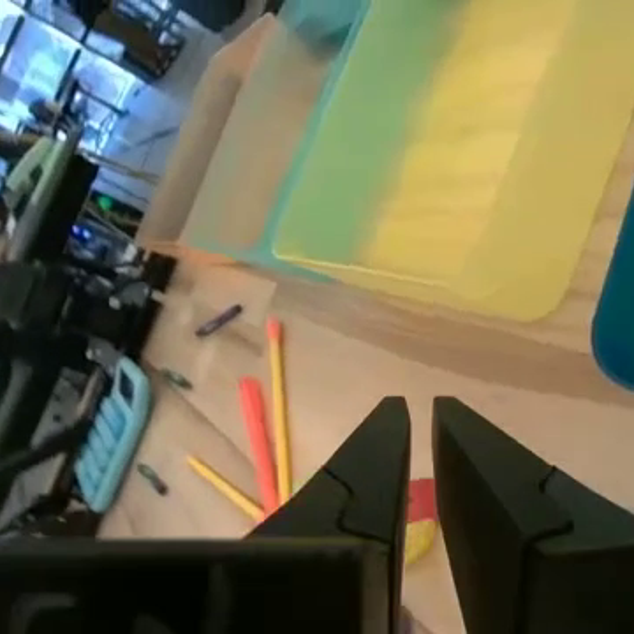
- Does aligning the hand with the yellow stick @ (273, 323) involve moving right? Return JSON.
- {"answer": false}
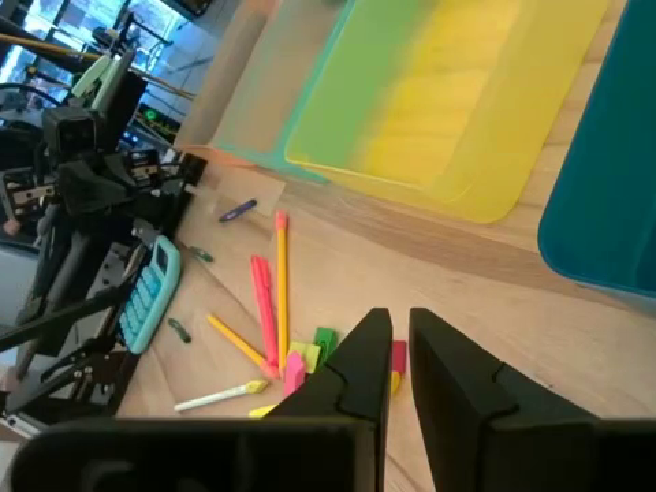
- Does aligning the hand with the yellow stick @ (279, 216) involve moving right? Return JSON.
- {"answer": false}
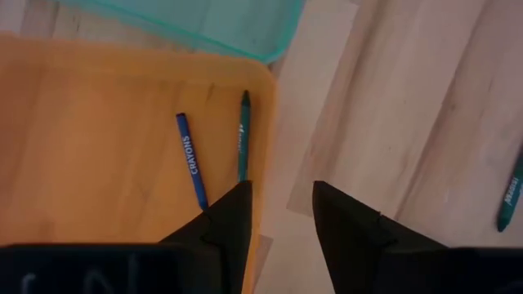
- Does aligning the hand with the teal crayon @ (243, 130) involve moving right? Return JSON.
- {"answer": false}
